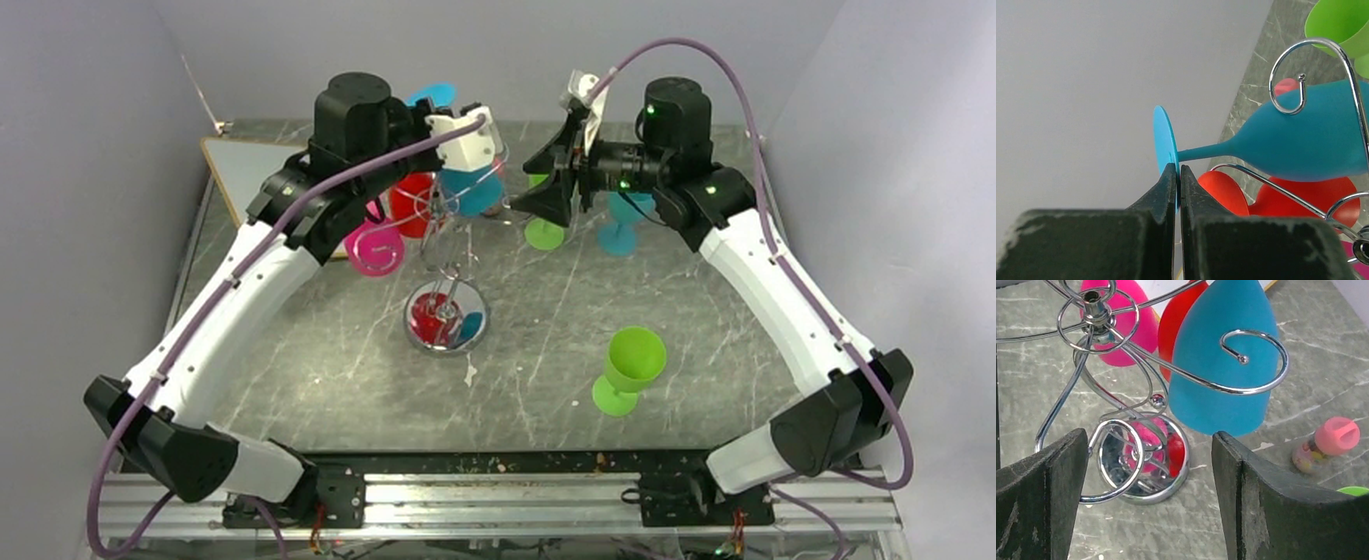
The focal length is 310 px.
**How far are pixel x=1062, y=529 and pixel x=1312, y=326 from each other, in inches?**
24.4

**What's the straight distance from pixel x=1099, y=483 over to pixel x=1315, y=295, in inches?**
22.0

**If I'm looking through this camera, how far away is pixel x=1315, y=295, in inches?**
25.3

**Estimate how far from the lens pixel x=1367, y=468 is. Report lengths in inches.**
19.7

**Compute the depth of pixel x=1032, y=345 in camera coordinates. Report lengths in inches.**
23.0

